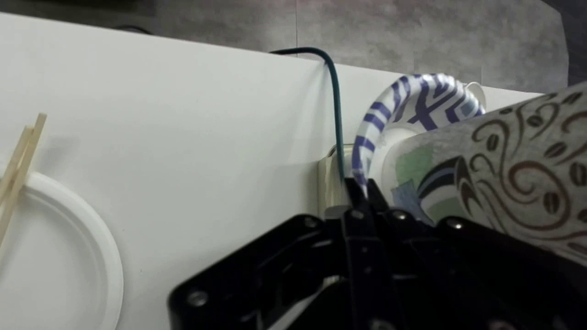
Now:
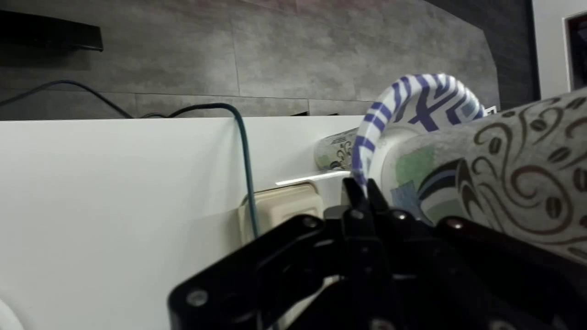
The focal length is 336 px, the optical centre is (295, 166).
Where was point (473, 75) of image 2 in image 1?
[541, 62]
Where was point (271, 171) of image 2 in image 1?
[353, 127]
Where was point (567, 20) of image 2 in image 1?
out of view
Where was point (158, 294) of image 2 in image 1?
[237, 237]
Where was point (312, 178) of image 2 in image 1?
hidden
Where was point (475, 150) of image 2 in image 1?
moved
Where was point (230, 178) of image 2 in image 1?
[315, 128]
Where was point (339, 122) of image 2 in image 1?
hidden
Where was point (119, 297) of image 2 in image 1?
[202, 233]
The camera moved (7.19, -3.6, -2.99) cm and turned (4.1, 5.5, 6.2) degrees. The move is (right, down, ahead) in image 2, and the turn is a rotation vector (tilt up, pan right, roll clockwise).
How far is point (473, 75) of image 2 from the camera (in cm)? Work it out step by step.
Match in image 1: (541, 62)
Lens distortion: small
With the camera's turn undone = (541, 62) rotated by (-4.1, -5.5, -6.2) degrees = (480, 71)
Shift in x = 480 − 473 = 7 px, too small to triangulate
Estimated depth ≈ 380.5 cm
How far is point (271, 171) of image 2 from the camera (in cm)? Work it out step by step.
Match in image 1: (353, 127)
Lens distortion: small
With the camera's turn undone = (353, 127) rotated by (-4.1, -5.5, -6.2) degrees = (317, 147)
Shift in x = 317 − 271 = 46 px
Pixels from centre = 317 − 295 = 22 px
Depth = (focal length × move right − pixels from centre × move ahead) / shift = (336 × 7.19 − 22 × (-2.99)) / 46 = (2415.84 − (-65.78)) / 46 = 2481.62 / 46 = 53.9 cm
